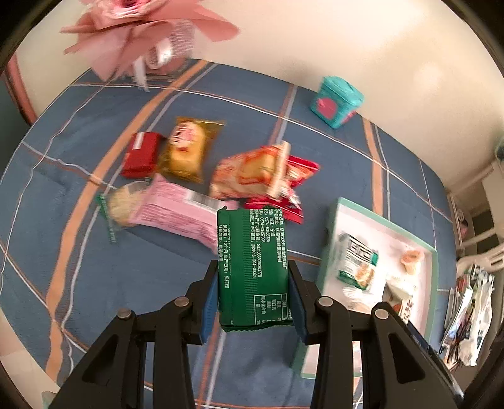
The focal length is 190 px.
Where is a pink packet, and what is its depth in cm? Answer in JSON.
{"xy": [172, 208], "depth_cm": 17.6}
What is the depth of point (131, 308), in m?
0.164
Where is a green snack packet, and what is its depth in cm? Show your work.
Position in the image: (252, 253)
Edges: (218, 269), (287, 267)
Size in the image = sqrt((287 - 218)^2 + (269 - 267)^2) = 69 px
Physical size: about 3.7 cm
Depth = focal length * physical size / size in the image = 190 * 3.7 / 69 = 10.2 cm
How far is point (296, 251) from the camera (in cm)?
22.8
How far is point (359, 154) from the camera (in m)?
0.318
